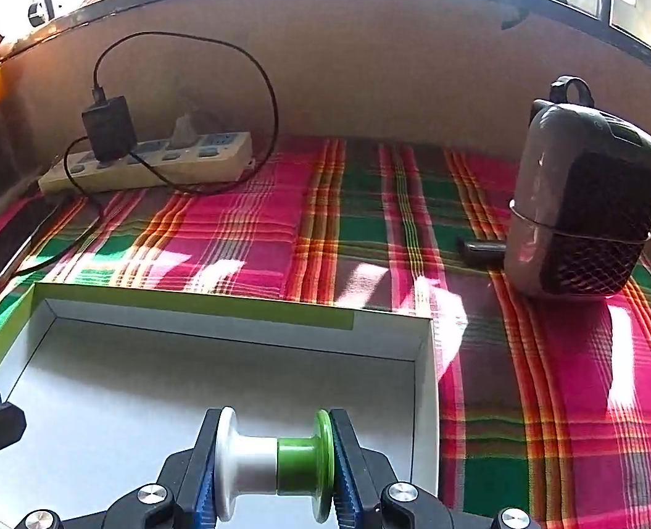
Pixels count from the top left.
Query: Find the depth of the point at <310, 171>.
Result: 15 inches
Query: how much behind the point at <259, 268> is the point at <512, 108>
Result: 5 inches
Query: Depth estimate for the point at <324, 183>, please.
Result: 14 inches
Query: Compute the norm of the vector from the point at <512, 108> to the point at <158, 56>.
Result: 17 inches
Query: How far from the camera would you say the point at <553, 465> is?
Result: 6 inches
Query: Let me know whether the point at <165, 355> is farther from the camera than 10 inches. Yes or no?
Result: no
